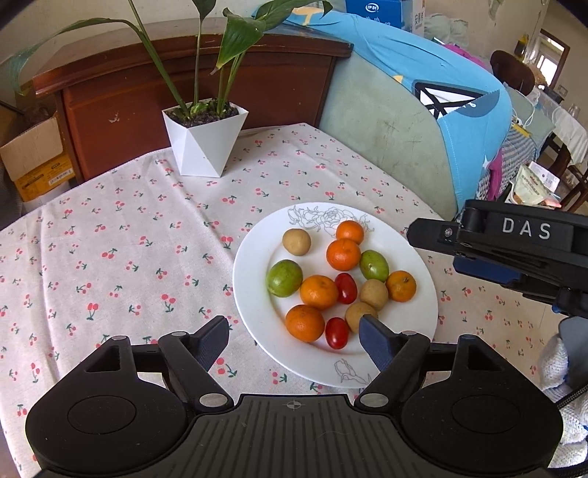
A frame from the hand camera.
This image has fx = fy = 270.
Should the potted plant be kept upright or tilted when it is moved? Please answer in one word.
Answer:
Upright
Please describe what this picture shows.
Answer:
A black gripper reaches over a table with a floral-patterned cloth, on which a white plate of small orange, green, red and brown fruit-like items sits near a potted plant, with furniture and household items in the background.
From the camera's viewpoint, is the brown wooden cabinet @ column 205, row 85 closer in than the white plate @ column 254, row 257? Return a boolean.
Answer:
false
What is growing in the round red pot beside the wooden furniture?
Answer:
The pot is white and angular rather than round and red, and it holds a green leafy plant.
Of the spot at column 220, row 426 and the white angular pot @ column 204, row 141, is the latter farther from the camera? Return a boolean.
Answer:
true
